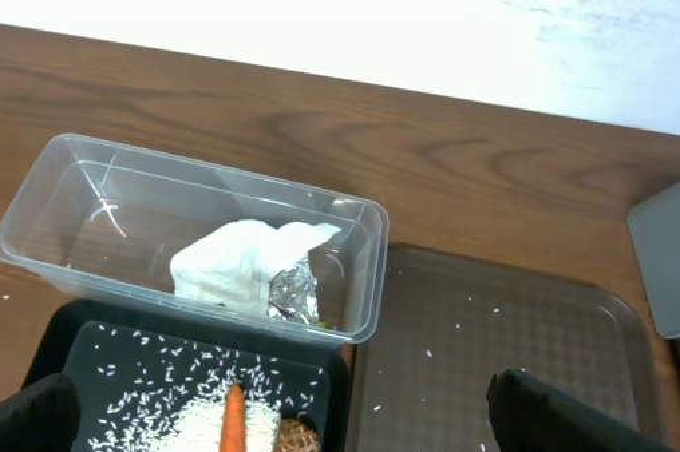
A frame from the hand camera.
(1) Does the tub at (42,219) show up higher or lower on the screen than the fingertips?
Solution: higher
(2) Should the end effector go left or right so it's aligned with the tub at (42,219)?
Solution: left
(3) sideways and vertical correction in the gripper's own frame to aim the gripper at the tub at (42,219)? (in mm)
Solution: 224 to the left and 85 down
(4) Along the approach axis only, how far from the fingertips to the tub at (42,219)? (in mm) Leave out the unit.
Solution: 293
